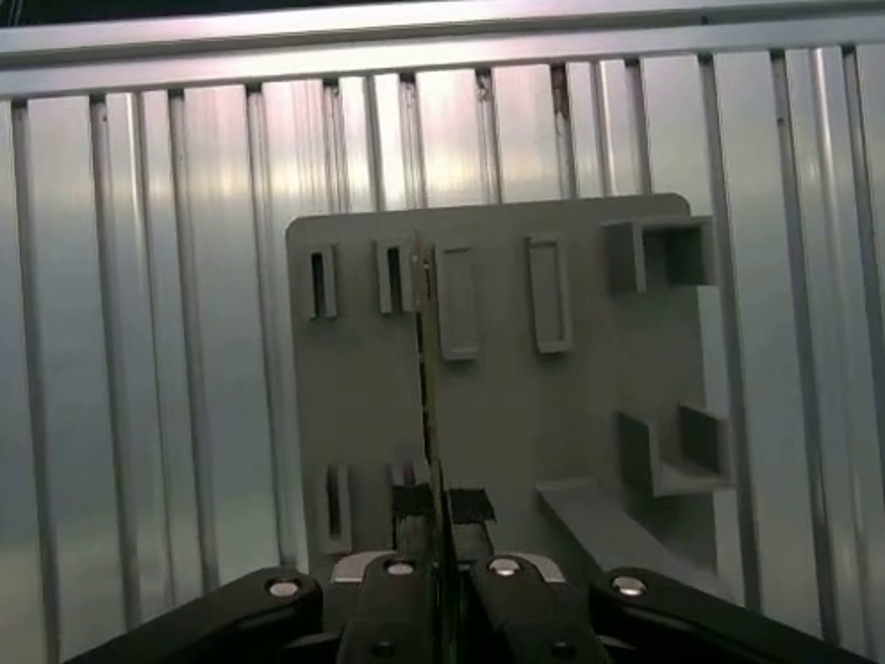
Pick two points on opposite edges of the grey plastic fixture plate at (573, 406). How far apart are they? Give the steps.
Real size ≈ 20.3 cm
Opposite edges: (299, 404), (701, 378)
Size in the image = √((701 − 299)² + (404 − 378)²) = 403 px
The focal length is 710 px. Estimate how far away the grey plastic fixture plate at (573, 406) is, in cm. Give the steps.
Distance = focal length × real size / size in the image = 710 × 20.3 / 403 = 35.8 cm
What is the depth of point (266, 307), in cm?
36.1
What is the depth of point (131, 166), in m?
0.360
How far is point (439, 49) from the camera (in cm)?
36.7
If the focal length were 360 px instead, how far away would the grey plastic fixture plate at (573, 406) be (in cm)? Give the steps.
Distance = focal length × real size / size in the image = 360 × 20.3 / 403 = 18.1 cm
